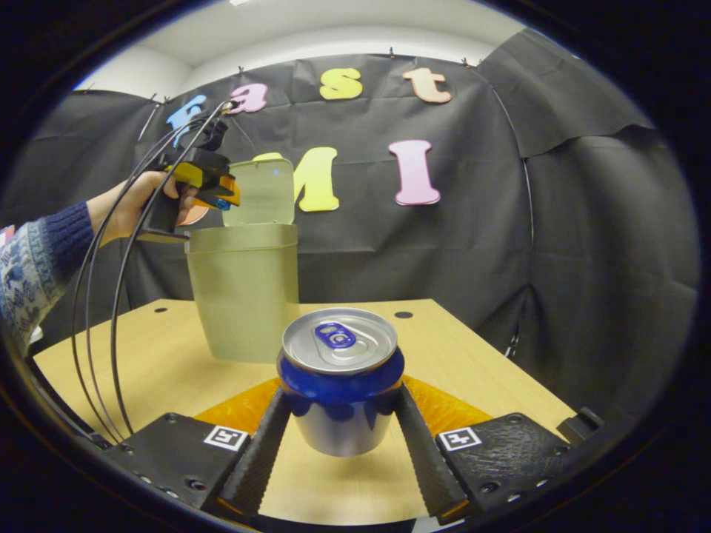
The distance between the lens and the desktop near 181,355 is 0.383 metres.
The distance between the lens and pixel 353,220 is 0.823 metres.
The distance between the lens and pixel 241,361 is 0.405 metres.
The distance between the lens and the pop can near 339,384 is 0.090 metres.
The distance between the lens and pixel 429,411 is 0.087 metres.
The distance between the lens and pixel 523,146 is 0.641 metres.
